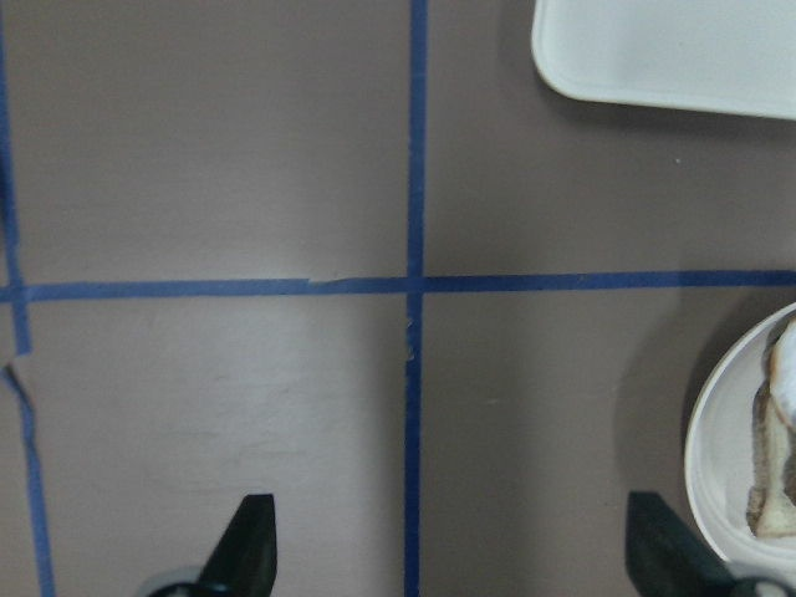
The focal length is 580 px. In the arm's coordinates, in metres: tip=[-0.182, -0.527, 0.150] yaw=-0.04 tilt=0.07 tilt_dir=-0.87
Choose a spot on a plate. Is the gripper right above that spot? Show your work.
Plate: at (719, 469)
Where the gripper would land: (408, 355)
Offset right in the picture ≈ 0.184 m
Offset up in the picture ≈ -0.074 m
Picture right, in the arm's axes = (cos(yaw), sin(yaw)) = (cos(-0.04), sin(-0.04)) = (0.999, -0.040)
Picture up, in the arm's axes = (-sin(yaw), cos(yaw)) = (0.040, 0.999)
Move = offset right · picture right + offset up · picture up = 0.184 · (0.999, -0.040) + (-0.074) · (0.040, 0.999) = (0.181, -0.081) m
New position = tip + move = (-0.182, -0.527) + (0.181, -0.081) = (-0.001, -0.608) m
Distance to move = √(0.181² + (-0.081)²) = 0.198 m
Lined up (within 0.02 m)? 0.198 ≥ 0.02, so no
